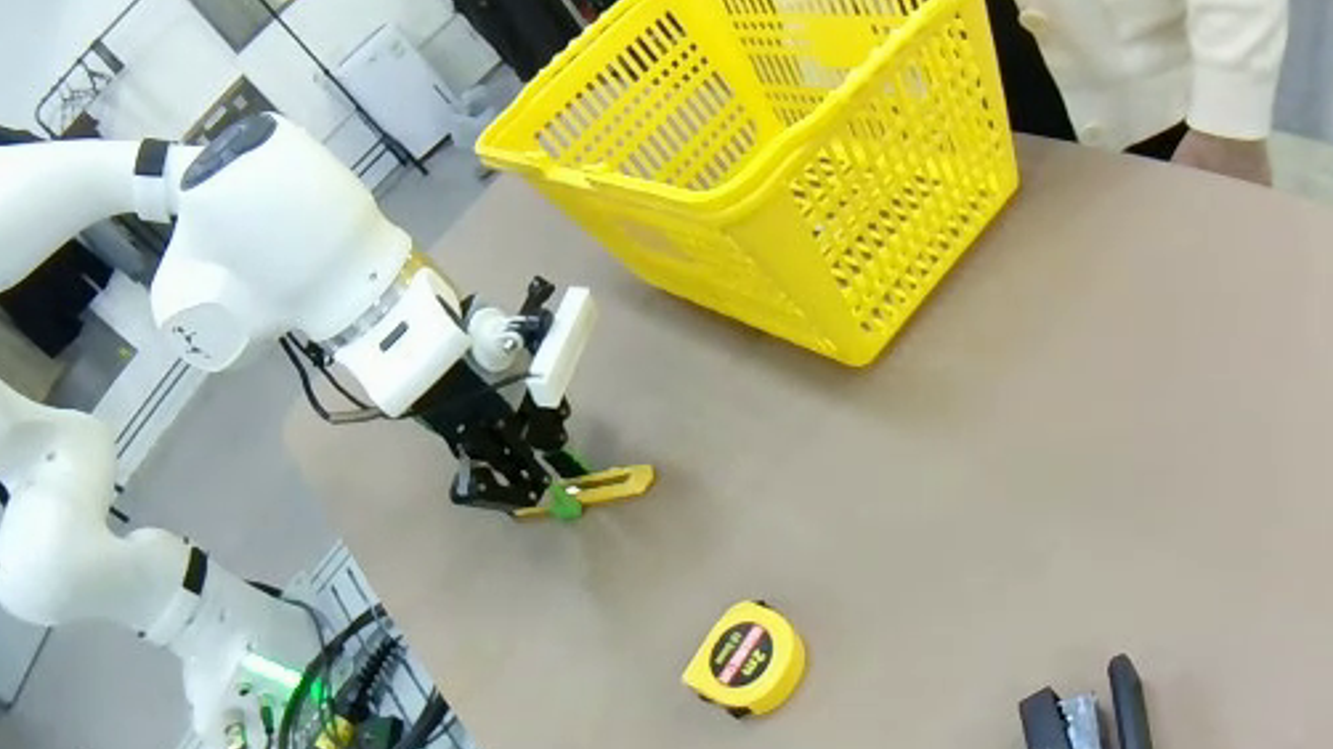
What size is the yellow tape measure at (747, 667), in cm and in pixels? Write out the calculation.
True size ≈ 5.6 cm
Opposite edges: (724, 704), (779, 617)
Size in the image = √((779 - 724)² + (704 - 617)²) = 103 px
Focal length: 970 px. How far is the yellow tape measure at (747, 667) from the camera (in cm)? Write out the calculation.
Depth = focal length · true size / size in the image = 970 · 5.6 / 103 = 52.7 cm
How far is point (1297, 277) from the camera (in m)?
0.491
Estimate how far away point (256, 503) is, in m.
3.095
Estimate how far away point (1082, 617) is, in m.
0.456
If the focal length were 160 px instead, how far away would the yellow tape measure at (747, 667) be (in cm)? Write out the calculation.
Depth = focal length · true size / size in the image = 160 · 5.6 / 103 = 8.7 cm
